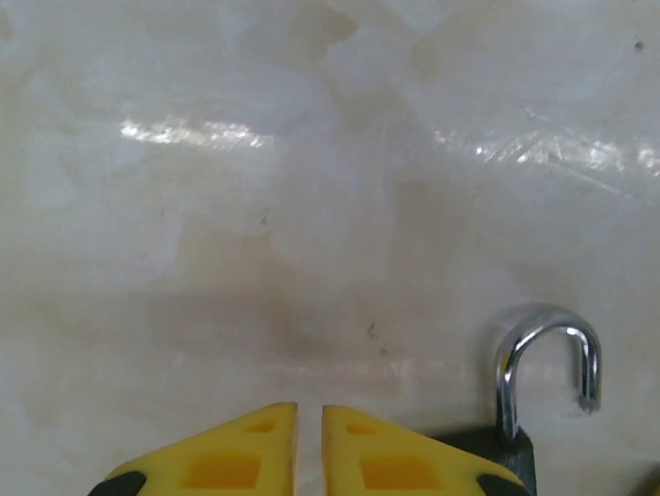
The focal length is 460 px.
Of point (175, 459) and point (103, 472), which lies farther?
point (103, 472)

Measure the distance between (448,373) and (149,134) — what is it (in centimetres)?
8.8

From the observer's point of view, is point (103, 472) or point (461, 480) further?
point (103, 472)

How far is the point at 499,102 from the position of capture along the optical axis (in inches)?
3.77

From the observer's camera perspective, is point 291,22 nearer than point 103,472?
Yes

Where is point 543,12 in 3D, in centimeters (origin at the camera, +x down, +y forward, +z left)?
(-4.6, 9.2, -4.2)

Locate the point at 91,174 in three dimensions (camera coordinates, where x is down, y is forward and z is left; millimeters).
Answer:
(-16, 97, 52)

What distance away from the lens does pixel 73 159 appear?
0.096m

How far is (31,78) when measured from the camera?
9.2 cm

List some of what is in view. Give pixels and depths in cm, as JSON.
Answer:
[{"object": "black padlock", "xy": [488, 443], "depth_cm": 11.3}]

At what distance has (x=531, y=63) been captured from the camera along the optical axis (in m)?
0.094

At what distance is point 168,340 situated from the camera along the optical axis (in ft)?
0.355

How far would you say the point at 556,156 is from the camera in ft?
0.325

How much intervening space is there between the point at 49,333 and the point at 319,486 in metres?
0.080

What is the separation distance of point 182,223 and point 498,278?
0.238ft

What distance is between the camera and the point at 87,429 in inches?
4.50

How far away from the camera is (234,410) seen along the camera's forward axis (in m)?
0.114
